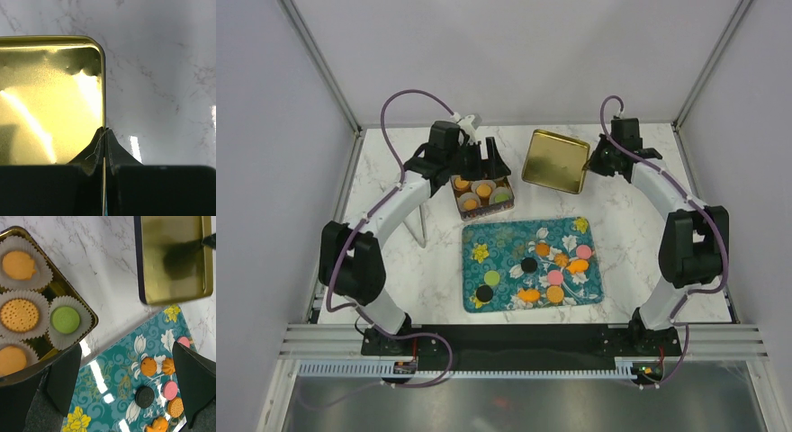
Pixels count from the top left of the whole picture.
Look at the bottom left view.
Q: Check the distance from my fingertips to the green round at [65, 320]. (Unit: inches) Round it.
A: 7 in
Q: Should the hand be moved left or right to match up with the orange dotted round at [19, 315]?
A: left
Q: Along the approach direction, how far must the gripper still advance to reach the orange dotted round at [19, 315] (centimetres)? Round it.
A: 9 cm
